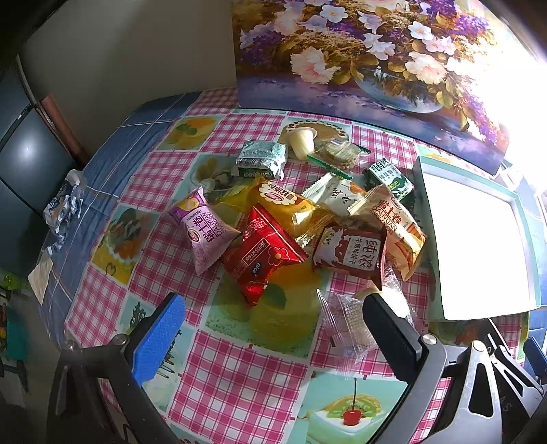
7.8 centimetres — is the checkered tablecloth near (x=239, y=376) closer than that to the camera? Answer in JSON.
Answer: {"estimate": false}
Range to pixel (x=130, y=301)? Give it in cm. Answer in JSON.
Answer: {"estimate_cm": 22.1}
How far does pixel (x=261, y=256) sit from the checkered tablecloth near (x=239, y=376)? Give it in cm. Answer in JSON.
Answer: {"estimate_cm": 12.6}
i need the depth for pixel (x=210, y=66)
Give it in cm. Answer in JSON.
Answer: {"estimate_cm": 39.7}
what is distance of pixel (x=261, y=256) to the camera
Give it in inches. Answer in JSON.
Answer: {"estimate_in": 7.1}
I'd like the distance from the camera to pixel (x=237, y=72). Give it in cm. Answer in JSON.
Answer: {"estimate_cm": 31.7}
